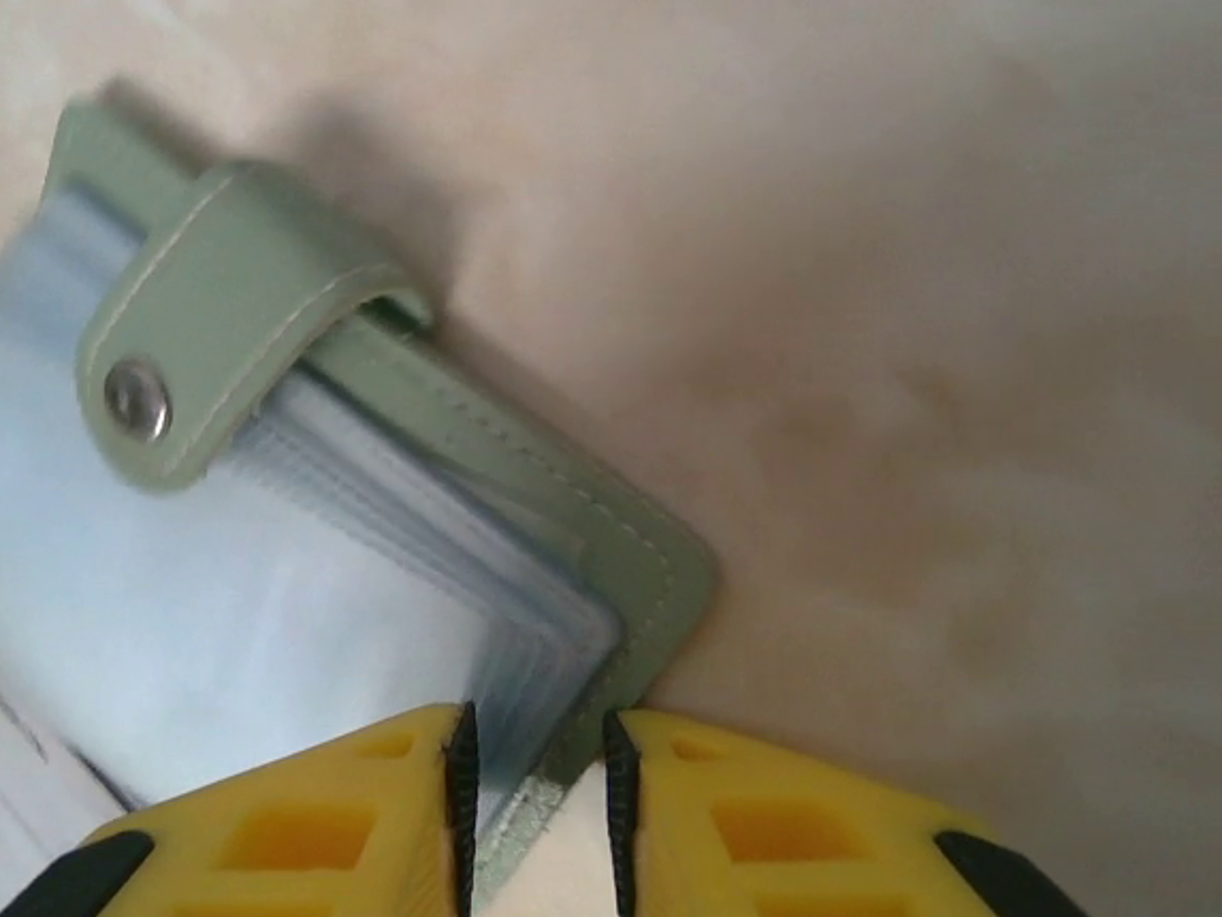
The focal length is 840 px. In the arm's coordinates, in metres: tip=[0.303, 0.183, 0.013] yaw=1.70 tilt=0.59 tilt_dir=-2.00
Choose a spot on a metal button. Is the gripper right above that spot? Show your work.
Metal button: at (135, 387)
Going straight down, the gripper lands at: (545, 744)
Gap right in the picture ~ -0.044 m
Gap up in the picture ~ 0.039 m
Picture right, in the arm's axes = (cos(yaw), sin(yaw)) = (cos(1.70), sin(1.70)) = (-0.129, 0.992)
Picture up, in the arm's axes = (-sin(yaw), cos(yaw)) = (-0.992, -0.129)
Move = gap right * picture right + gap up * picture up = -0.044 * (-0.129, 0.992) + 0.039 * (-0.992, -0.129) = (-0.033, -0.049) m
Target = tip + move = (0.303, 0.183) + (-0.033, -0.049) = (0.270, 0.134) m
Distance to move = sqrt((-0.033)**2 + (-0.049)**2) = 0.059 m
Lined up (within 0.02 m)? 0.059 >= 0.02, so no
